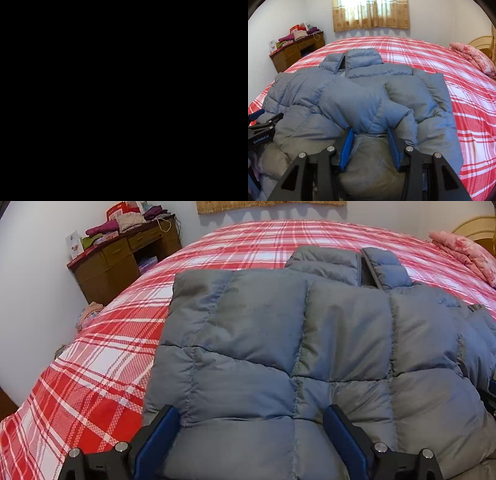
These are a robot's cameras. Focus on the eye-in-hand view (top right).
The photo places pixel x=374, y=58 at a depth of 261 mm.
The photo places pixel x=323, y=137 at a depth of 93 mm.
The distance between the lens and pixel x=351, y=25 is 1547 mm.
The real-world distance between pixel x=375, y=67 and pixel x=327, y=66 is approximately 147 mm.
